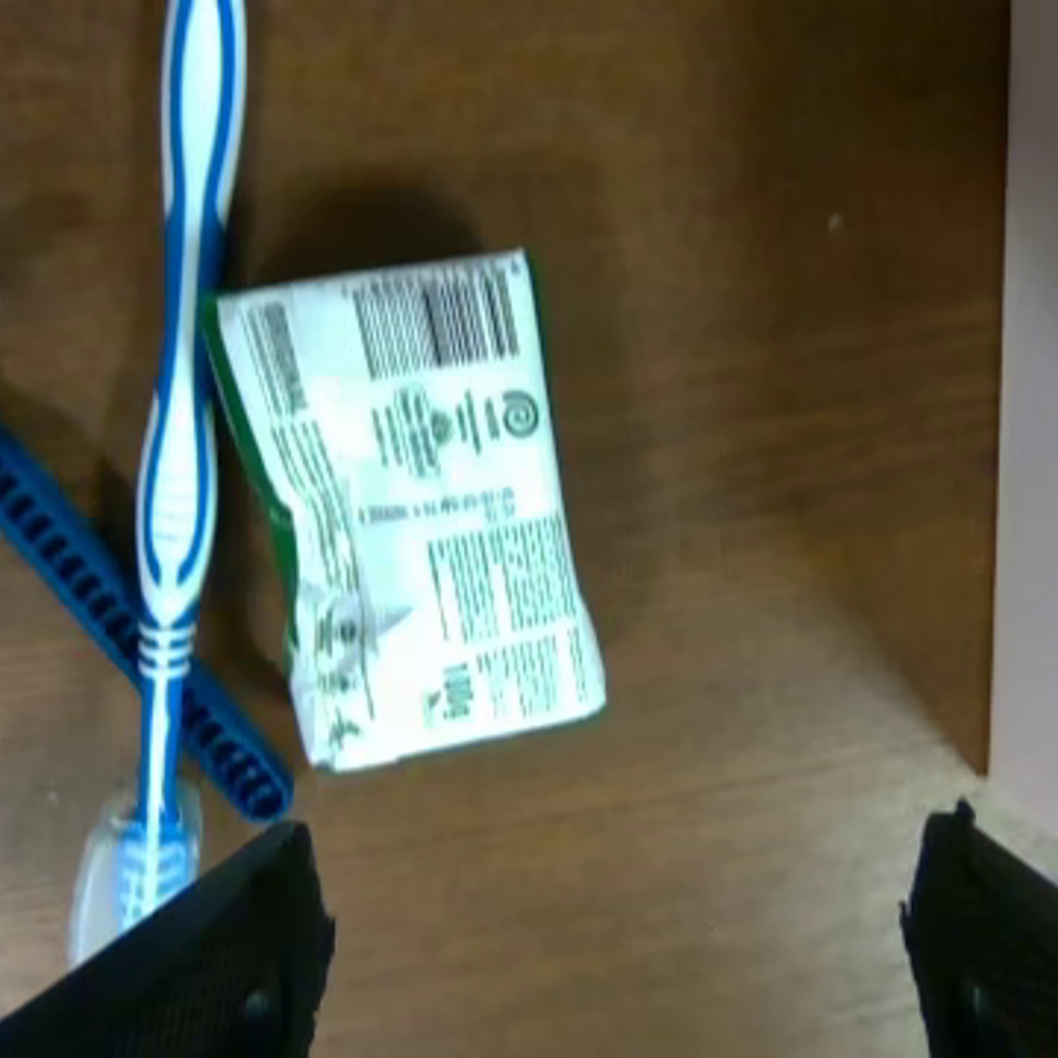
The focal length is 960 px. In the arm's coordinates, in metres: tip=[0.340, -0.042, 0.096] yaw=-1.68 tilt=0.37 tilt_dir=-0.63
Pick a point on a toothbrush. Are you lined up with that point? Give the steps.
Toothbrush: at (201, 77)
Where the gripper would land: (539, 659)
Error right in the picture ≈ -0.057 m
Error up in the picture ≈ 0.101 m
Picture right, in the arm's axes = (cos(yaw), sin(yaw)) = (cos(-1.68), sin(-1.68)) = (-0.109, -0.994)
Picture up, in the arm's axes = (-sin(yaw), cos(yaw)) = (0.994, -0.109)
Move = error right × picture right + error up × picture up = -0.057 × (-0.109, -0.994) + 0.101 × (0.994, -0.109) = (0.107, 0.046) m
New position = tip + move = (0.340, -0.042) + (0.107, 0.046) = (0.447, 0.004) m
Length of the move = √(0.107² + 0.046²) = 0.116 m
Lined up (within 0.02 m)? 0.116 ≥ 0.02, so no
